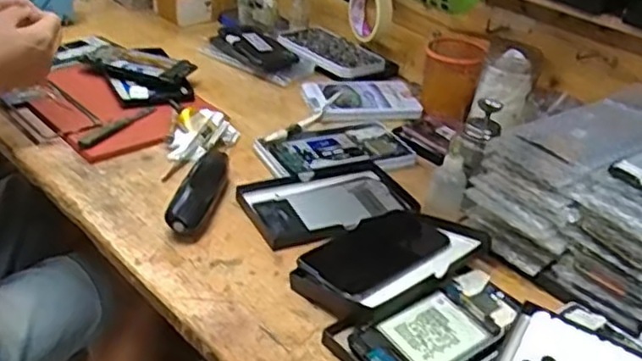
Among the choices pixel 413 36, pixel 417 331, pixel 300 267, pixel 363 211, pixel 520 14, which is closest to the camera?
pixel 417 331

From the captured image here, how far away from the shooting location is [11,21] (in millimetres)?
695

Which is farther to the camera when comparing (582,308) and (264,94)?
(264,94)

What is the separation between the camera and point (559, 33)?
82.3 cm

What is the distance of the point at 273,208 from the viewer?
0.692 metres

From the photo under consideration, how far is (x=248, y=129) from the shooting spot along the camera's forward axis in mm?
852

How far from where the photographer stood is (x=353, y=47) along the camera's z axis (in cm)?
102.3

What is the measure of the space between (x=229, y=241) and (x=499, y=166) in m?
0.267

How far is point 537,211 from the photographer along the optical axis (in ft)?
2.014

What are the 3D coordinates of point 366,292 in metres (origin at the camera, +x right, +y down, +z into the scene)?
(0.039, 0.096, 0.578)

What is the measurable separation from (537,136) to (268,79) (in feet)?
1.448

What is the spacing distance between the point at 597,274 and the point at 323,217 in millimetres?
262

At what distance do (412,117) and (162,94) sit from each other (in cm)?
32.9

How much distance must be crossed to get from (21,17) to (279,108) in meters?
0.330

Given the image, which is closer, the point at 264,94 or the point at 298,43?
the point at 264,94

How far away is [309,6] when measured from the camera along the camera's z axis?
1.086 m

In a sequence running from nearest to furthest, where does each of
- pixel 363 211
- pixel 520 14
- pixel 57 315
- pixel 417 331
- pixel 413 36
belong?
1. pixel 417 331
2. pixel 363 211
3. pixel 57 315
4. pixel 520 14
5. pixel 413 36

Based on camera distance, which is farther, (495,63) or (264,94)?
(264,94)

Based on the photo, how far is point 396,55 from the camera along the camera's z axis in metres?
1.004

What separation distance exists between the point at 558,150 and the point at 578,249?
9.1cm

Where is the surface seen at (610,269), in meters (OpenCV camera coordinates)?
(0.252, 0.077, 0.587)

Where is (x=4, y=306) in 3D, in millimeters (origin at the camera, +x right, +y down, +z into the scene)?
(-353, 140, 753)

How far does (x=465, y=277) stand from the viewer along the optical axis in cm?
60.1
